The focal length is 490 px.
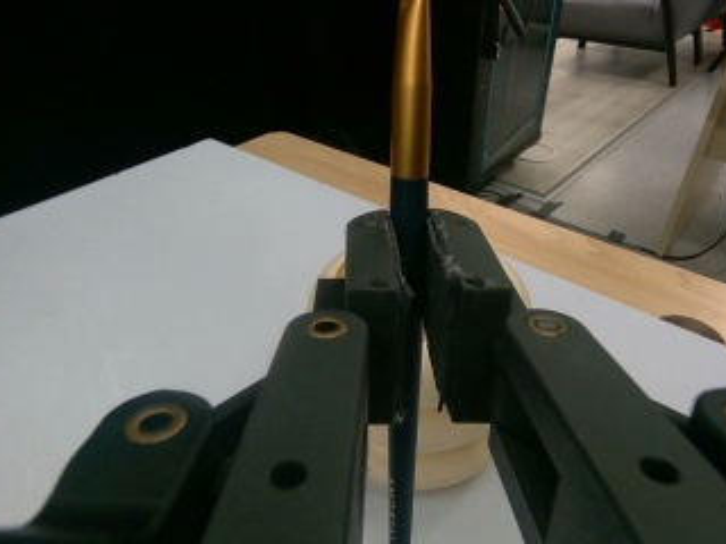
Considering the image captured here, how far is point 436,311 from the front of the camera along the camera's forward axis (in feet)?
0.306

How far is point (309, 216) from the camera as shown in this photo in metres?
0.458

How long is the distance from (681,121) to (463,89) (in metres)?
1.509

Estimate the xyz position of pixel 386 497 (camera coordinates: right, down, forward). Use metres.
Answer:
(0.012, 0.111, 0.241)

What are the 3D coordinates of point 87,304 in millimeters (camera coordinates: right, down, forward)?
(-206, 25, 375)

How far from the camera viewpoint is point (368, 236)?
9.8cm

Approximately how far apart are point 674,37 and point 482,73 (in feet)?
6.557

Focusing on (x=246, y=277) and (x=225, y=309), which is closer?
(x=225, y=309)

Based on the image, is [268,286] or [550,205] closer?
[268,286]

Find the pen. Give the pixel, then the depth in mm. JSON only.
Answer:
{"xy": [409, 171], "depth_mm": 102}

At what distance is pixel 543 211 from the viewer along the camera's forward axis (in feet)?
5.764

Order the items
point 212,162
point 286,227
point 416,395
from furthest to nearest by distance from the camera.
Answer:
1. point 212,162
2. point 286,227
3. point 416,395

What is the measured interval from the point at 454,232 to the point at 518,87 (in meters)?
1.924

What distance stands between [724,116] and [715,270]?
48.3cm

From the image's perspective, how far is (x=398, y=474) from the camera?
4.96 inches

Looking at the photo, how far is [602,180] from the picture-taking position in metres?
1.915

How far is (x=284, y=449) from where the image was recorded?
5.3cm

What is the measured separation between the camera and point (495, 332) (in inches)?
3.19
